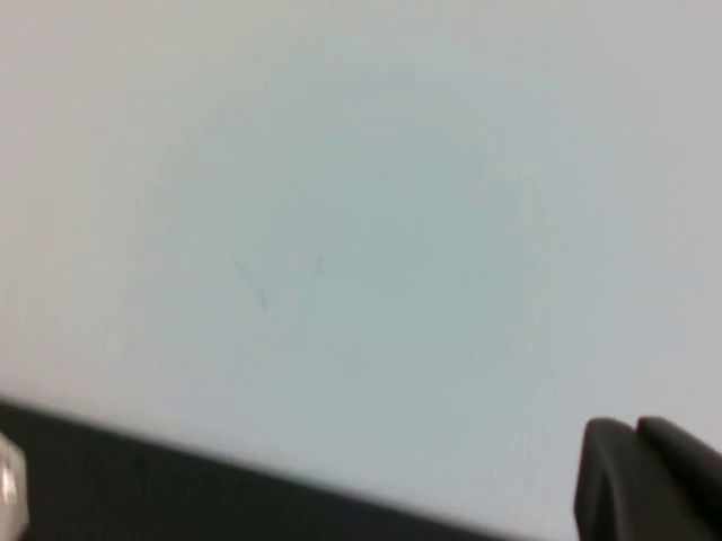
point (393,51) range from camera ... 48.2 centimetres
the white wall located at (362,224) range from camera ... 52.2 centimetres
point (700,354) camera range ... 52.8 centimetres
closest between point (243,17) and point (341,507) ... point (243,17)
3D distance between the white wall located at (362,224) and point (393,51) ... 12.8 centimetres
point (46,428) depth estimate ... 54.1 centimetres
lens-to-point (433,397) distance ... 56.5 centimetres
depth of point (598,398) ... 54.9 centimetres
